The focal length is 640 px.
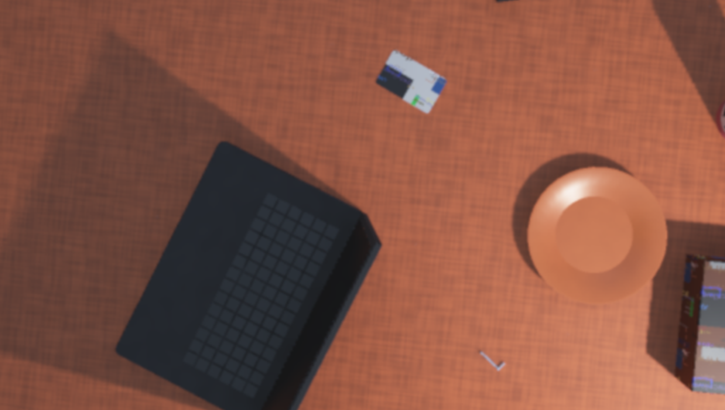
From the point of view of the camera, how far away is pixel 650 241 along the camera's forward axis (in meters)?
0.851

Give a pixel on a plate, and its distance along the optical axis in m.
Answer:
(597, 235), 0.865 m

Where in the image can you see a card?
[410,81]

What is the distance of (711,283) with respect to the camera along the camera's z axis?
2.648 feet

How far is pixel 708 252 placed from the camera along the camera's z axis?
2.818 ft

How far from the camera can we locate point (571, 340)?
882mm

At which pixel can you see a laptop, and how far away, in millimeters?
(250, 296), 900 millimeters

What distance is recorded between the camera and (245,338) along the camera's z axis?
905mm

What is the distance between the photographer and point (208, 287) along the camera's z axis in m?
0.905

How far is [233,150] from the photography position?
88.8 cm

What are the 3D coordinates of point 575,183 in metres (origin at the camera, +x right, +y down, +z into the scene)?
(0.290, -0.030, 0.853)

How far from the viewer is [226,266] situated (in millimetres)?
901
